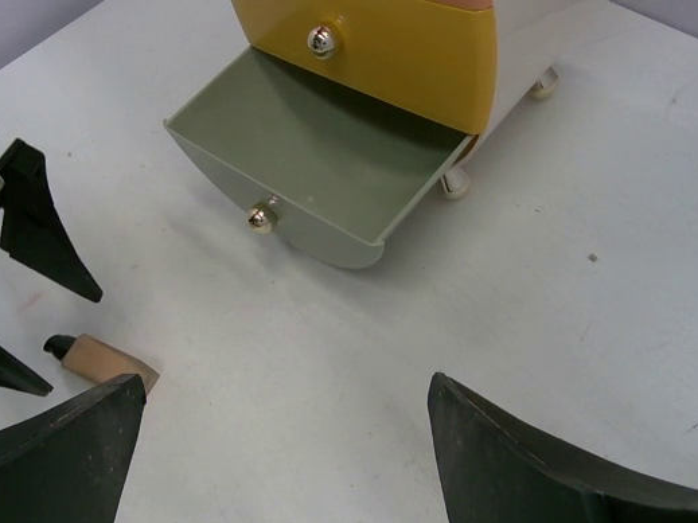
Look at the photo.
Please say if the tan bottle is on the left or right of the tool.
Left

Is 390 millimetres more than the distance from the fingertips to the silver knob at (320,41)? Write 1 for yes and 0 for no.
1

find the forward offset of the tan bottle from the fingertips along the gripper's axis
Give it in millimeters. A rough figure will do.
Approx. 160 millimetres

